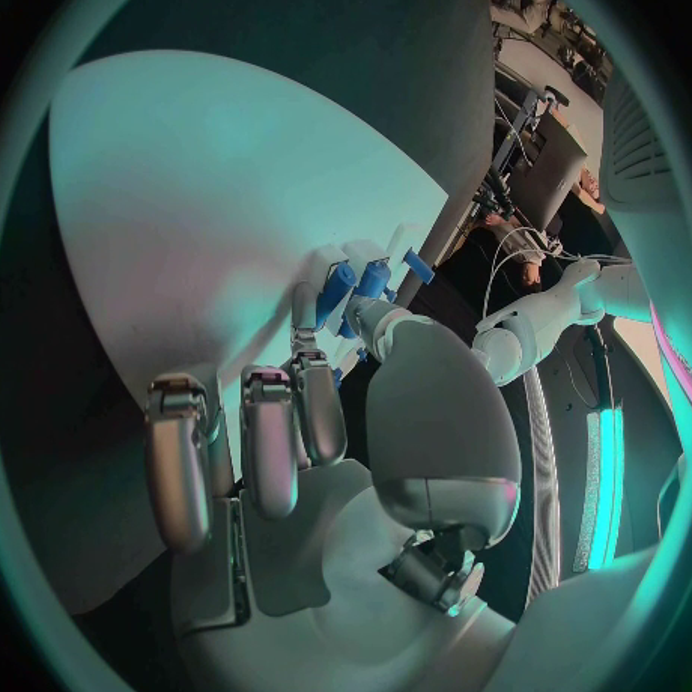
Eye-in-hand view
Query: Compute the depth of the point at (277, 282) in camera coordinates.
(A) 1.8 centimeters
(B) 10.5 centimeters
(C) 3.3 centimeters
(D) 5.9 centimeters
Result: B
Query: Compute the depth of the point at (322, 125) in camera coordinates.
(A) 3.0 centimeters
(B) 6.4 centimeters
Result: B
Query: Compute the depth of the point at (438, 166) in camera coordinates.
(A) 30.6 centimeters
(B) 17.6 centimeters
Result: B
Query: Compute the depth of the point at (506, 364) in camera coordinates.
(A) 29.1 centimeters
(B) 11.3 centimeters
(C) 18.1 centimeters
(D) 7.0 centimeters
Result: A
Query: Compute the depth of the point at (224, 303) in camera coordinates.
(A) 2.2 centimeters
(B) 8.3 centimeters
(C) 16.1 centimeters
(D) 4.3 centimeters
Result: B
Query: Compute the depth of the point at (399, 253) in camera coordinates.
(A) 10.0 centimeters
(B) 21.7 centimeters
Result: B
